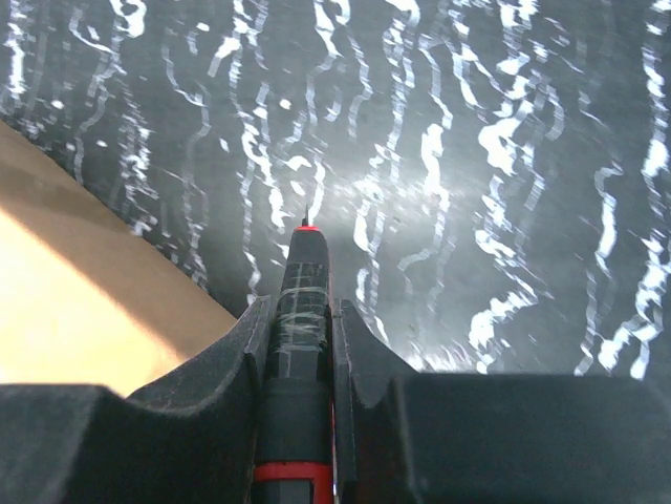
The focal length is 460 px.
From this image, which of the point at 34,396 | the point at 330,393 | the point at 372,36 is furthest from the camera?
the point at 372,36

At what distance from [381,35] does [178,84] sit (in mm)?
168

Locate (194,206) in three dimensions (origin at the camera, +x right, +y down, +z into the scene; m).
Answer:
(-0.116, -0.037, 0.372)

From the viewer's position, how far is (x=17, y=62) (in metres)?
0.368

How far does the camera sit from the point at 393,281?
373 millimetres

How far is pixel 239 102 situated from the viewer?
0.367 meters

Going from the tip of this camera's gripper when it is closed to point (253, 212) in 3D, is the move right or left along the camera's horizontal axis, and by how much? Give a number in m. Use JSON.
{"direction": "left", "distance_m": 0.057}

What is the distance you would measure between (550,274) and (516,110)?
13.4cm

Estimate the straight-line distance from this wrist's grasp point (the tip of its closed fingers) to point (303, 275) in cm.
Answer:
1.2

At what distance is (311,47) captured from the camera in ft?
1.193

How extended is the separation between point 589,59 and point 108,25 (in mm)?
387

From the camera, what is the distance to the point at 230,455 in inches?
3.09

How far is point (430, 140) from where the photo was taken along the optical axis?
366 mm

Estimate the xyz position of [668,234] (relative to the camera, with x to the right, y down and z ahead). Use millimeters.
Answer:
(268, -14, 367)

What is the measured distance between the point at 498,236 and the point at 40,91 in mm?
395

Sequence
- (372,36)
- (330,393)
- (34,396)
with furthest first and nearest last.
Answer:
(372,36) → (330,393) → (34,396)

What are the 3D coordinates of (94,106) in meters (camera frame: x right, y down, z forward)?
(-0.198, -0.119, 0.369)

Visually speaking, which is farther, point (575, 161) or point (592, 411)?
point (575, 161)

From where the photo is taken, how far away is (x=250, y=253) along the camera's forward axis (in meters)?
0.374

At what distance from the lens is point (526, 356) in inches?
14.76

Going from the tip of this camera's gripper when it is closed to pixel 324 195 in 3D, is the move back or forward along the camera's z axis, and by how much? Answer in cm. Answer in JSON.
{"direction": "forward", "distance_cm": 22.1}

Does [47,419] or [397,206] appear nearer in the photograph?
[47,419]

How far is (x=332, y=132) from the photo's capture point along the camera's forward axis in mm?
367

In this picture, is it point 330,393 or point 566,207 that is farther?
point 566,207

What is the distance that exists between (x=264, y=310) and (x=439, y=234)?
26.2 centimetres

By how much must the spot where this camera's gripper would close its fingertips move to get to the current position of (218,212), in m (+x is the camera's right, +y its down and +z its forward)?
(-0.086, -0.051, 0.224)
